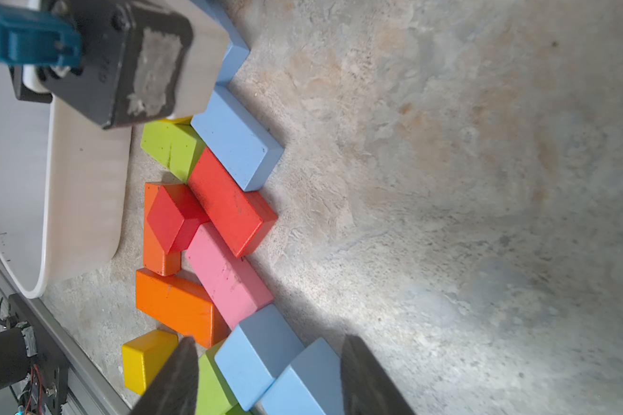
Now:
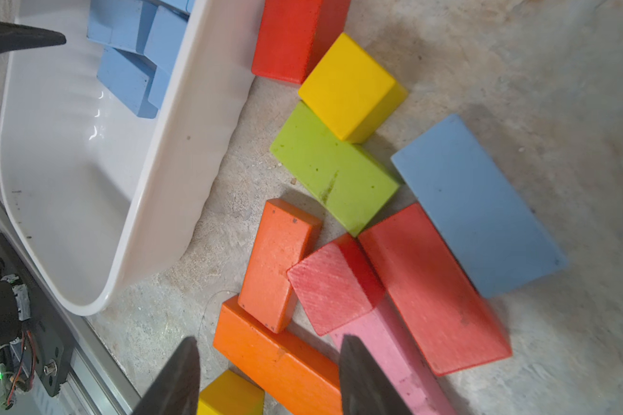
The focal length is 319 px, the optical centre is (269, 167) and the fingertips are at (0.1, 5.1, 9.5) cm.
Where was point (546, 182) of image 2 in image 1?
[269, 109]
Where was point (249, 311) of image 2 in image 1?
[148, 268]
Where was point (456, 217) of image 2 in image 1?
[223, 144]
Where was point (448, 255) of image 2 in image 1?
[224, 171]
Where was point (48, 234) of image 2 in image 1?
[23, 256]
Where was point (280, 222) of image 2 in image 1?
[152, 193]
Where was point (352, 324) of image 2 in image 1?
[192, 243]
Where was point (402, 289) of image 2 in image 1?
[211, 207]
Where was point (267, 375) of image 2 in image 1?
[168, 314]
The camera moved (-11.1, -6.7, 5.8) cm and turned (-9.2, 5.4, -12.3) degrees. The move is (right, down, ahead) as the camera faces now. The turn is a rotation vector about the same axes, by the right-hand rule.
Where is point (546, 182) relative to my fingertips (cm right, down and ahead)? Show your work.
Same point in image 1: (269, 109)
Lens distortion: small
Corrected for the turn = (269, 109) rotated by (9.2, -5.4, 12.3) degrees = (257, 52)
Parallax in x = 257 − 546 = -289 px
Pixels from centre = 257 − 269 = -12 px
Depth = (focal length × move right − pixels from centre × move ahead) ÷ parallax = (319 × (-11.1) − (-12) × 5.8) ÷ (-289) = (-3540.9 − (-69.6)) ÷ (-289) = -3471.3 ÷ (-289) = 12.0 cm
Right of the camera = (x − centre x) × depth ÷ focal length = (546 − 269) × 12.0 ÷ 319 = 10.4 cm
Down from the camera = (y − centre y) × depth ÷ focal length = (182 − 167) × 12.0 ÷ 319 = 0.6 cm
Offset = (right, down, depth) − fingertips = (10.4, 0.6, 12.0) − (0.1, 5.1, 9.5) = (10.3, -4.5, 2.5) cm
Between the fingers? no
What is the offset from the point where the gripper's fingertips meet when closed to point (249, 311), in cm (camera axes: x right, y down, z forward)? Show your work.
Same point in image 1: (148, 268)
Lens distortion: small
Corrected for the turn = (148, 268) rotated by (9.2, -5.4, 12.3) degrees = (103, 186)
Parallax in x = 103 − 249 = -146 px
Pixels from centre = 103 − 269 = -166 px
Depth = (focal length × move right − pixels from centre × move ahead) ÷ parallax = (319 × (-11.1) − (-166) × 5.8) ÷ (-146) = (-3540.9 − (-962.8)) ÷ (-146) = -2578.1 ÷ (-146) = 17.7 cm
Right of the camera ≈ -1.1 cm
Down from the camera ≈ 7.4 cm
Offset = (right, down, depth) − fingertips = (-1.1, 7.4, 17.7) − (0.1, 5.1, 9.5) = (-1.2, 2.3, 8.2) cm
Between the fingers? no
